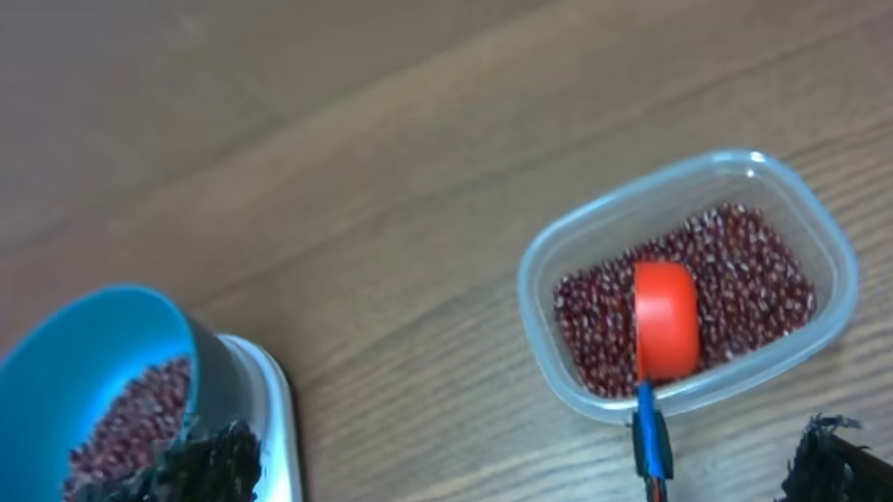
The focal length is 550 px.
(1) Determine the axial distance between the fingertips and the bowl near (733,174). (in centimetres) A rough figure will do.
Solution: 22 cm
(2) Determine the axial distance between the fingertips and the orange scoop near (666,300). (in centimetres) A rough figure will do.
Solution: 16 cm
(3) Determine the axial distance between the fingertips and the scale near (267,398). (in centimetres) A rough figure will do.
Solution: 22 cm
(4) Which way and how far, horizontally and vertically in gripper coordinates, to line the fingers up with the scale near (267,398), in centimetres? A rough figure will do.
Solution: 18 cm to the left / 17 cm down
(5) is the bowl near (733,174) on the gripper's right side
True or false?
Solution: True
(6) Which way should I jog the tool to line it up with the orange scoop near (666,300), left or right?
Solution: Right
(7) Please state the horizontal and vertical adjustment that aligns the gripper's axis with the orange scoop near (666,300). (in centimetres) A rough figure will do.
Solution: 7 cm to the right / 6 cm down
